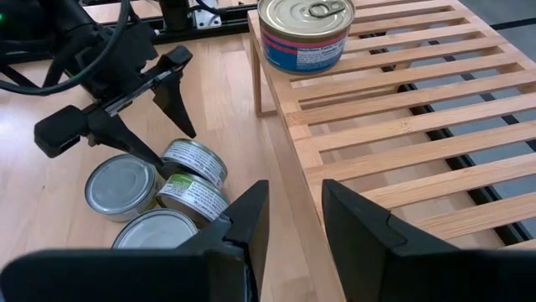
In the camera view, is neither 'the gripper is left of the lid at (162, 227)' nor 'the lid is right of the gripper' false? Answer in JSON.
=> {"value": "no"}
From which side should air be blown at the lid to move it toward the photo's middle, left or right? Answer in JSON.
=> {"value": "left"}
